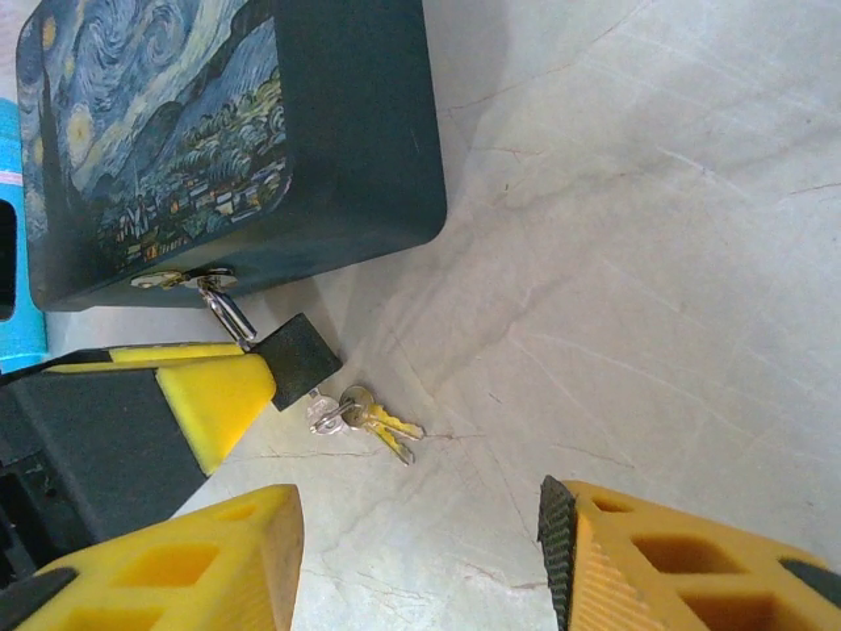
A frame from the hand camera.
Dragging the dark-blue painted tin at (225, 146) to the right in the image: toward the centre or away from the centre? toward the centre
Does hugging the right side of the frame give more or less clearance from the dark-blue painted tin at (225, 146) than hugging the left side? more
